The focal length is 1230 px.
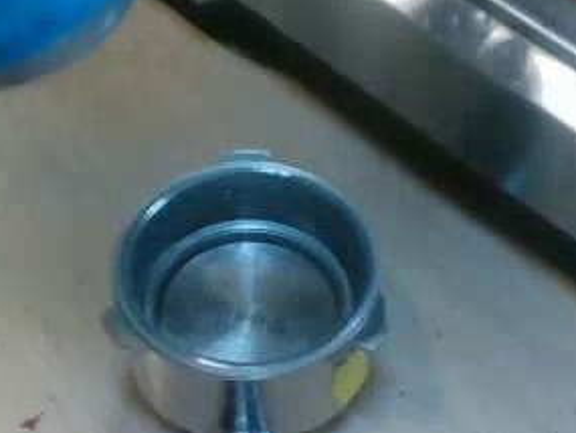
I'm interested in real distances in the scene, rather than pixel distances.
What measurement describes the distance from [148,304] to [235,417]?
1.33 inches

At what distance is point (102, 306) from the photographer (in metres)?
0.310

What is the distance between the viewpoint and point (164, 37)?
36.2 centimetres

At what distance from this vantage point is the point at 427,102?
1.014ft

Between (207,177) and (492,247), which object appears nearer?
(207,177)

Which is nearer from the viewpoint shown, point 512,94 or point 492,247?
point 512,94

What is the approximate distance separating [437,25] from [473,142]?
0.030 meters

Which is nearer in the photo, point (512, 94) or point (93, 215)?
point (512, 94)

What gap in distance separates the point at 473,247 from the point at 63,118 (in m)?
0.117

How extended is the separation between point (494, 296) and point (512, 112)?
0.168ft

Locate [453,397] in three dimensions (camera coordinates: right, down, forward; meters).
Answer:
(0.040, 0.044, 0.303)

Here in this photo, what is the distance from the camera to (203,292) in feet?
0.956

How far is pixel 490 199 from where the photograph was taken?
337 millimetres

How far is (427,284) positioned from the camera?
32.0 cm

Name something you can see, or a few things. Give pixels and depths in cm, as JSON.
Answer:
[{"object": "metal holder", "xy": [241, 300], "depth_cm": 29.1}]

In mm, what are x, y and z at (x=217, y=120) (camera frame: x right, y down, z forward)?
(-20, -27, 346)

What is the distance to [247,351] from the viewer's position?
0.281 metres

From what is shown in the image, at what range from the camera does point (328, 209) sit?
0.287 m
